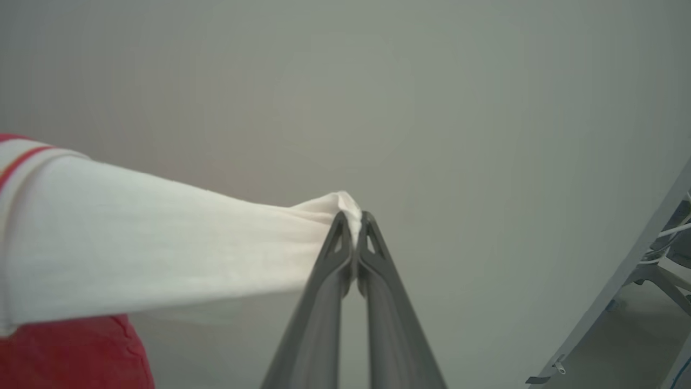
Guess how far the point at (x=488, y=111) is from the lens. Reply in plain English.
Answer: About 23.1cm from the camera.
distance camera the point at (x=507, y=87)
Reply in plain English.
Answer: It's about 22.3cm away.
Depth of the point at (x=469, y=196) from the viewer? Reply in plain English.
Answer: Roughly 26.2cm.
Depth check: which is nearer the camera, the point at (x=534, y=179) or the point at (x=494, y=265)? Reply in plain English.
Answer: the point at (x=534, y=179)
